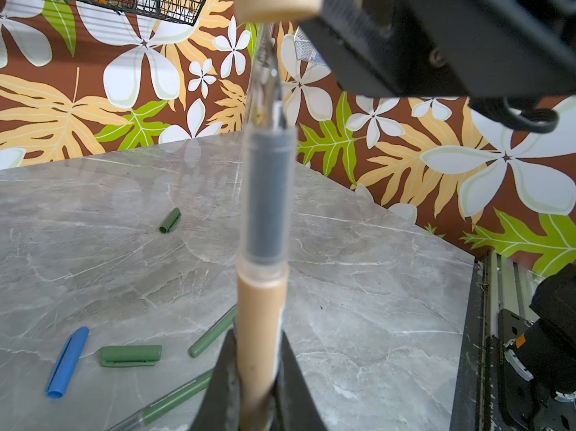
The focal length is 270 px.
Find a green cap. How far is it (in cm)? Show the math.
Location: (129, 357)
Opposite edges: (100, 357), (161, 355)
Size in pixels = √((161 − 100)² + (357 − 355)²) = 61 px
Physical size ≈ 5.7 cm
Depth = focal length × physical size / size in pixels = 270 × 5.7 / 61 = 25.2 cm
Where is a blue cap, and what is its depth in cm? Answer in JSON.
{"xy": [68, 361], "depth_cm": 24.8}
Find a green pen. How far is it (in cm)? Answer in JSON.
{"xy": [211, 333], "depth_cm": 30.2}
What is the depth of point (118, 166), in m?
0.563
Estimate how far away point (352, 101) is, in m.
0.695
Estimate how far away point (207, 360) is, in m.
0.283
